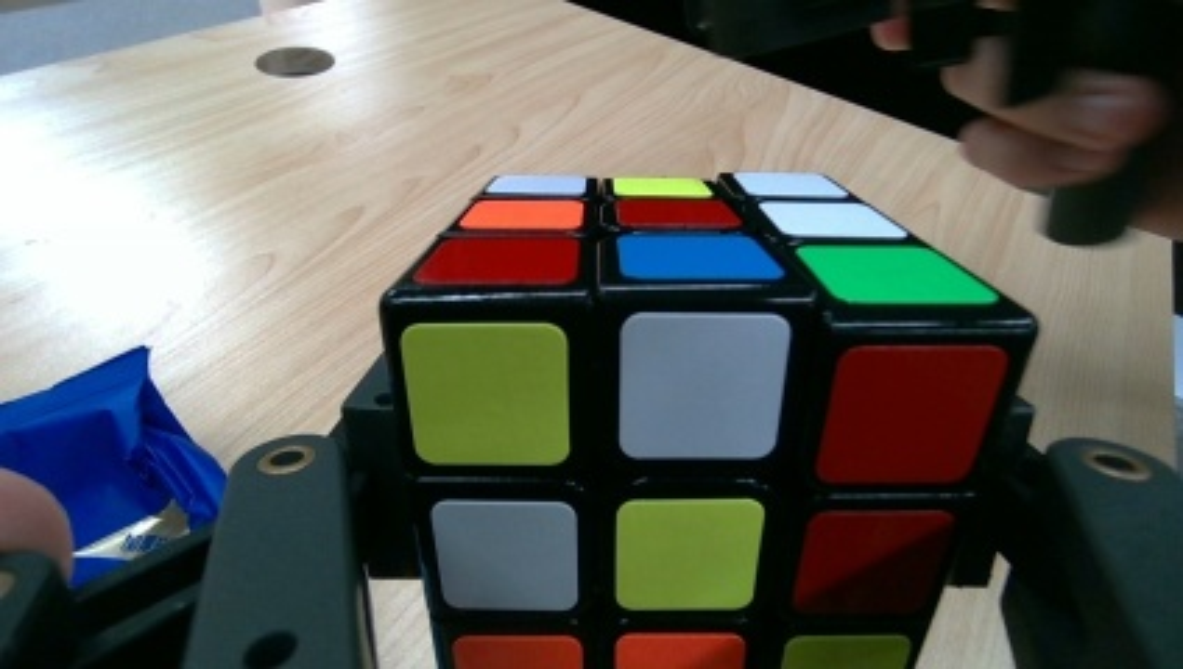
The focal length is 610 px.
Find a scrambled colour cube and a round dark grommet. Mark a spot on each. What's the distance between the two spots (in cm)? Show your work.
Scrambled colour cube: at (693, 419), depth ≈ 6.4 cm
Round dark grommet: at (294, 59), depth ≈ 40.5 cm
Offset in the image plane ≈ 28.5 cm
Depth offset = 40.5 - 6.4 = 34.1 cm
Total distance = sqrt(offset in the image plane^2 + depth offset^2) = sqrt(28.5^2 + 34.1^2) = 44.4 cm
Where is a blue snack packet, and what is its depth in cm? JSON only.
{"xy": [96, 447], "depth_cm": 15.8}
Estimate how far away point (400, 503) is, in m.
0.078
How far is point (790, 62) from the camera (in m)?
0.529
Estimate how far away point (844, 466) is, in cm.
6.5
